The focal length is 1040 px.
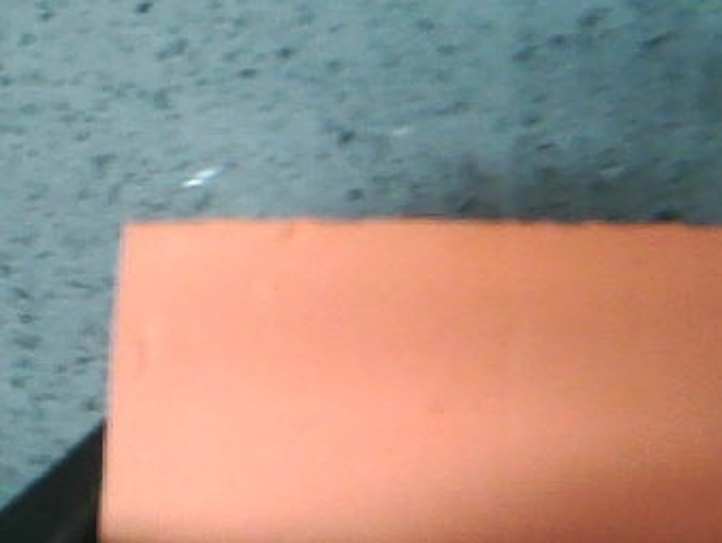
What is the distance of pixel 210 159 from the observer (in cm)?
18.3

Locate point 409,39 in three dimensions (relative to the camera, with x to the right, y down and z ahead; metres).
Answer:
(0.008, -0.041, 0.182)

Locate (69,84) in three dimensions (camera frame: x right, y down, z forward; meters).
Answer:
(-0.052, -0.034, 0.190)

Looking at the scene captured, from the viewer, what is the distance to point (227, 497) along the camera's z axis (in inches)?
3.42

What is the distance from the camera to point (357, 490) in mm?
87

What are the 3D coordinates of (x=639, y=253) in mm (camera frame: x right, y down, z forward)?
(25, -2, 92)

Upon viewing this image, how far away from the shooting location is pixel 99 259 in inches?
7.21

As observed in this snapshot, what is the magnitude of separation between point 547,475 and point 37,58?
0.139m

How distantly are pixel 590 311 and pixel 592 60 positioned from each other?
0.096 meters

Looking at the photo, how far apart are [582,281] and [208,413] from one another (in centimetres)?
3.4

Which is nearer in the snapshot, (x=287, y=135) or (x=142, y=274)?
(x=142, y=274)

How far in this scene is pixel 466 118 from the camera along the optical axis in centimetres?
17.8

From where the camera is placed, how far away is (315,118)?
18.2 cm

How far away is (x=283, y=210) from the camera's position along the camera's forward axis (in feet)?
0.590

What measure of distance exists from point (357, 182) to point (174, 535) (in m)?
0.101

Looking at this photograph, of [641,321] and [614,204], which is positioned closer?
[641,321]

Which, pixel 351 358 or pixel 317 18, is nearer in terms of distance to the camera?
pixel 351 358

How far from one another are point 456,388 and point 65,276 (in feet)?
0.365

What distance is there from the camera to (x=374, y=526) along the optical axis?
0.283 ft

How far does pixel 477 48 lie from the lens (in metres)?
0.180

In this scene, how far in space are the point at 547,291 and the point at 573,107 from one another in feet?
0.301
